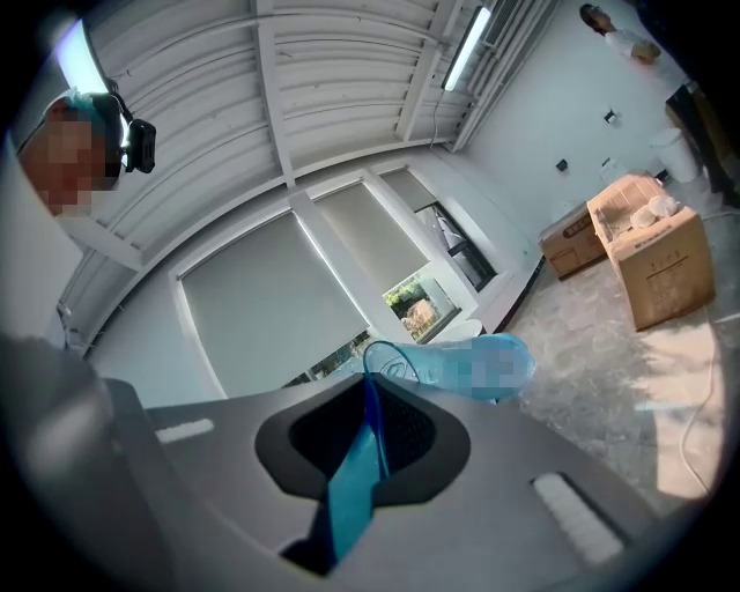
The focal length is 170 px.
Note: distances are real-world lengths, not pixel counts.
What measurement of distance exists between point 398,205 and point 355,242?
0.677m

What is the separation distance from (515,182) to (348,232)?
290.8cm

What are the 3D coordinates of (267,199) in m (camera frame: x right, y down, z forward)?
(-1.119, -1.017, 1.643)

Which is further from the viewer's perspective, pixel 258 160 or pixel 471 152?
pixel 471 152

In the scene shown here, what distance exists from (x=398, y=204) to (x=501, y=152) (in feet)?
7.386

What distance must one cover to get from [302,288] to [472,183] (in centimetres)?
294.2

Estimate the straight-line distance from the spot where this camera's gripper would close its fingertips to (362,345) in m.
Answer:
1.740

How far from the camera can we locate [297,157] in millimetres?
1600

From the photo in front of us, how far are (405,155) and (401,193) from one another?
0.682m

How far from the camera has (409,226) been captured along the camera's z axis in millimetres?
1925

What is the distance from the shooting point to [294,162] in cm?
159.4

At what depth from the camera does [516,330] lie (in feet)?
4.856

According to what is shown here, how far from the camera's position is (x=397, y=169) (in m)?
2.320

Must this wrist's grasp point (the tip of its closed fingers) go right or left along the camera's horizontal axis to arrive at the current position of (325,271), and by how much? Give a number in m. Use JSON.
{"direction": "left", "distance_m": 0.428}

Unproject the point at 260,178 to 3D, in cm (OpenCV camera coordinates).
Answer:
(-114.1, -119.1, 147.9)

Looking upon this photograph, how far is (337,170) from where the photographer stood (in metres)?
1.889

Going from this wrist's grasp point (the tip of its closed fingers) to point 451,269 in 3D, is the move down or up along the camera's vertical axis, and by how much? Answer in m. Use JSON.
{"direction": "up", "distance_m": 0.280}

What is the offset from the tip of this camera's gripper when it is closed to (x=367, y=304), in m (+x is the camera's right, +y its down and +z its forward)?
(-0.004, 0.071, 1.433)

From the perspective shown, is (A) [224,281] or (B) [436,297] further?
(B) [436,297]

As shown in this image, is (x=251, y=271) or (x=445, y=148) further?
(x=445, y=148)

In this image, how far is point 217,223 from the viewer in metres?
1.480

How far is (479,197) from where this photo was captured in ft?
7.203

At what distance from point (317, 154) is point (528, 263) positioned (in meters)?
3.218

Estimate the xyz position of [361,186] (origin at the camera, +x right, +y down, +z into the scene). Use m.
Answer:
(-0.093, -1.381, 2.100)

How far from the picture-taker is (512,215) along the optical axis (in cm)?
224.2
